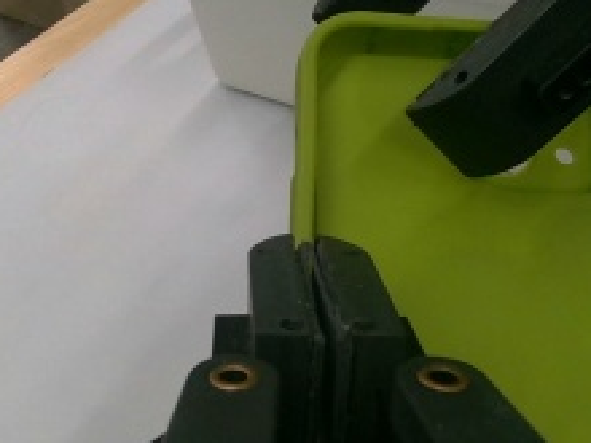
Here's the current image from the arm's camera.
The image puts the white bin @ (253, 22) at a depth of 32 centimetres.
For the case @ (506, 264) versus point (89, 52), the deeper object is point (89, 52).
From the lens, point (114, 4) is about 52 centimetres away.
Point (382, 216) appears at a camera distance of 11 centimetres.
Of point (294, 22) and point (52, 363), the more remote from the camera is point (294, 22).
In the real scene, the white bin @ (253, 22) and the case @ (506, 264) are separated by 25 centimetres, point to point.
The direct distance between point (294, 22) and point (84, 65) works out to 20 centimetres.
